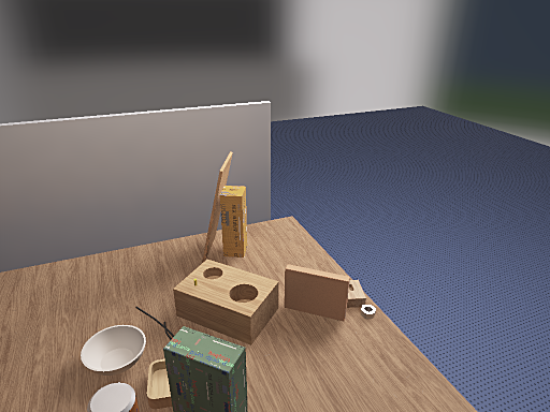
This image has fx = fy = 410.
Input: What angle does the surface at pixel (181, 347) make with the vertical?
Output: Approx. 89 deg
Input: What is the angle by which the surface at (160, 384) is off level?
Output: Approx. 0 deg
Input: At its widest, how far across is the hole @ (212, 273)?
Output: Approx. 4.0 centimeters
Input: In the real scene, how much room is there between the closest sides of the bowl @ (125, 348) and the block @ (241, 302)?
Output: Approx. 8.5 centimeters
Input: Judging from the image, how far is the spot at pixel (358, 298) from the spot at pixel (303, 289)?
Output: Approx. 11.7 centimeters
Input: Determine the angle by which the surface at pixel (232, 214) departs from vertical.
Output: Approx. 0 deg
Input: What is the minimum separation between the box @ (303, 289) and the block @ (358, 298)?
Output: Approx. 2.6 centimeters
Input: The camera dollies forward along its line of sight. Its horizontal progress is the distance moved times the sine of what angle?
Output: Approx. 63 deg
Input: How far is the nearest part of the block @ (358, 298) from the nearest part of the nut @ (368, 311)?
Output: Approx. 0.9 centimeters
